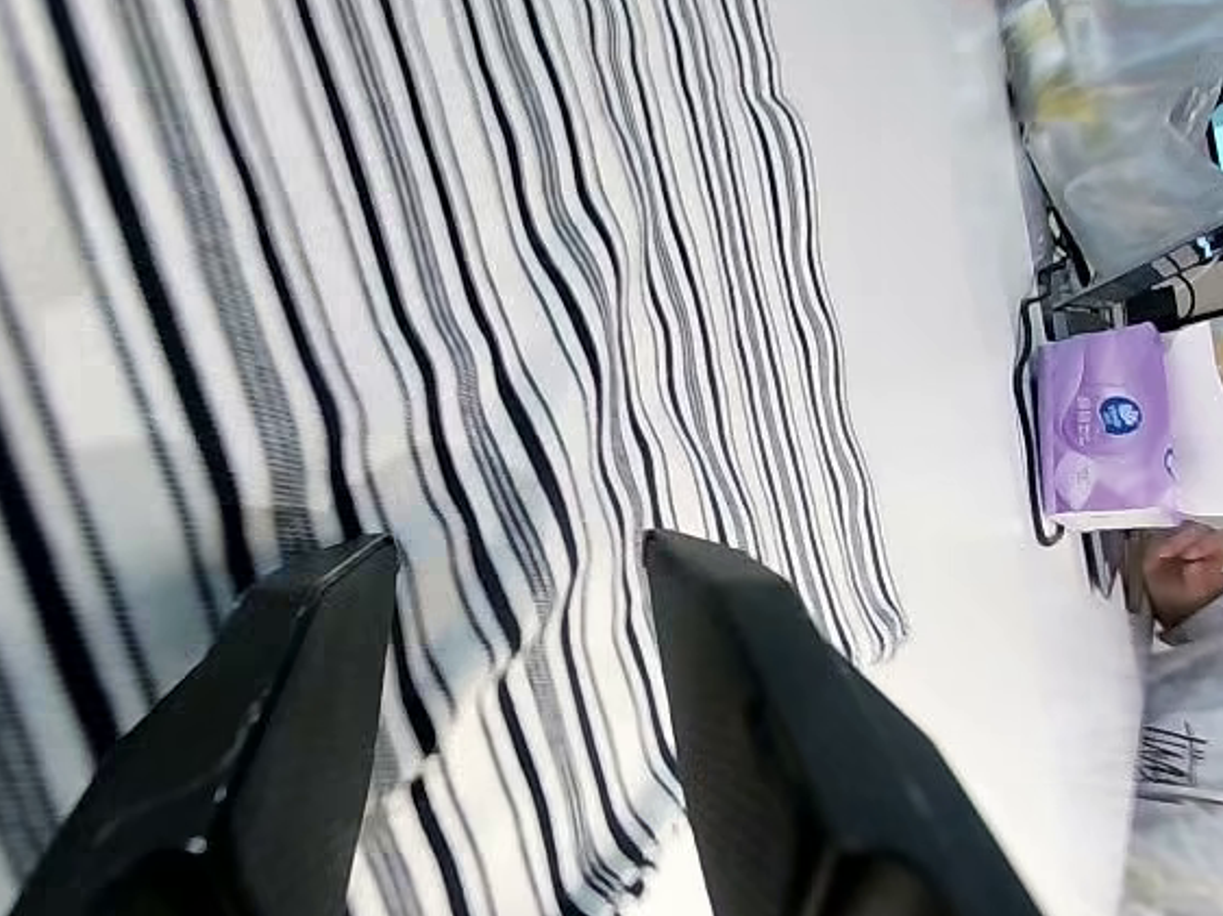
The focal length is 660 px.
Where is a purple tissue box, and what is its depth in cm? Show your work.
Position in the image: (1102, 381)
Opposite edges: (1098, 334), (1112, 528)
Apparent size = √((1112 - 1098)² + (528 - 334)²) = 195 px
Physical size ≈ 13.3 cm
Depth = focal length × physical size / apparent size = 660 × 13.3 / 195 = 45.0 cm
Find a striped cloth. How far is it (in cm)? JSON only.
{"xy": [251, 257], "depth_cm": 10.0}
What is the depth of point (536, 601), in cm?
13.0
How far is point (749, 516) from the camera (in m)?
0.192
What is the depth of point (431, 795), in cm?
10.9
